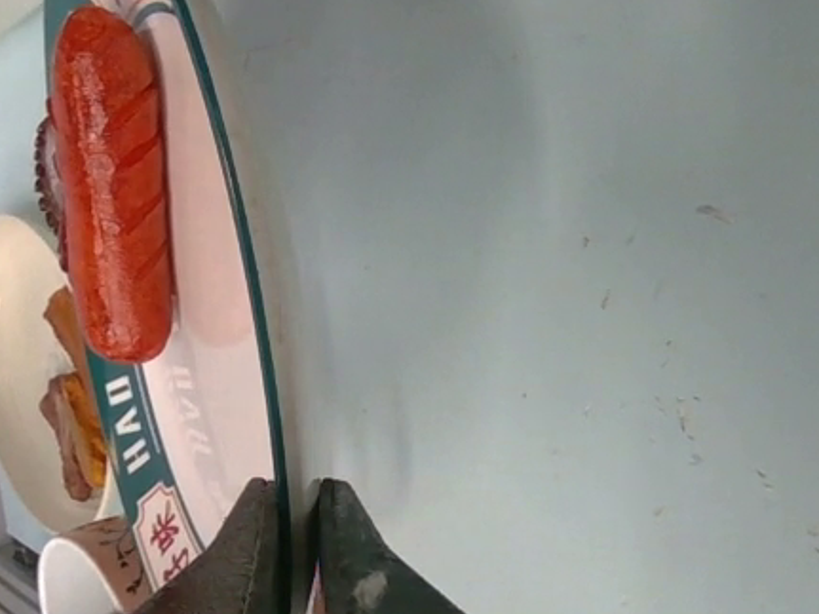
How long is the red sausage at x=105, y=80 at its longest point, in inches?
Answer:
3.5 in
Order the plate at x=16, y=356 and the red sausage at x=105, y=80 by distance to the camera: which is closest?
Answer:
the red sausage
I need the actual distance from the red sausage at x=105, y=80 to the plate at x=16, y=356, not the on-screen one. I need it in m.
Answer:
0.388 m
